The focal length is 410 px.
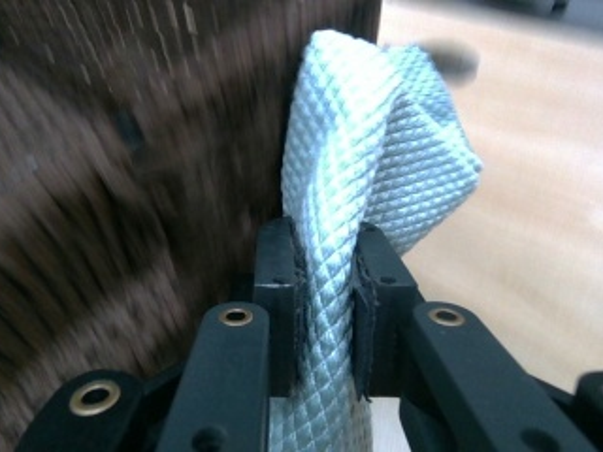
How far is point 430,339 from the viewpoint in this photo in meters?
0.064

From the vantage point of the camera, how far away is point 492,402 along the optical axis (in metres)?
0.052

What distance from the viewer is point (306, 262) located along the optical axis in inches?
3.47

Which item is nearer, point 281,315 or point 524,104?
point 281,315

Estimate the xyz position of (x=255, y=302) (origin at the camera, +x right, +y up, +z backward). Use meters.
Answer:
(-0.009, -0.014, -0.074)

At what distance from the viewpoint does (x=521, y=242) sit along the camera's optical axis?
7.83 inches

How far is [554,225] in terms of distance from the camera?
0.672 feet

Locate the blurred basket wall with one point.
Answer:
(70,189)

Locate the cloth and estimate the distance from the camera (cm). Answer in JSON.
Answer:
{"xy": [372, 142], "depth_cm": 8.9}

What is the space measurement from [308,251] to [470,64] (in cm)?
26.8

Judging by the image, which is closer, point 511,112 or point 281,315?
point 281,315

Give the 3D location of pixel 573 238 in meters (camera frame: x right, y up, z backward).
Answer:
(0.129, -0.006, -0.200)

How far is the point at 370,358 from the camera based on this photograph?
0.077 meters

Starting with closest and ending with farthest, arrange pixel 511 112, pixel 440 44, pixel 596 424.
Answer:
pixel 596 424
pixel 511 112
pixel 440 44

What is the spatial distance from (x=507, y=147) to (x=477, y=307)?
0.362ft

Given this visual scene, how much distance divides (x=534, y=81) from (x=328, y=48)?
0.808ft

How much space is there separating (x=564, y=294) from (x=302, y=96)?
15.4 centimetres

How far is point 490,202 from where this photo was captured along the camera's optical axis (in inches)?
8.46

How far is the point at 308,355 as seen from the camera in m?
0.083
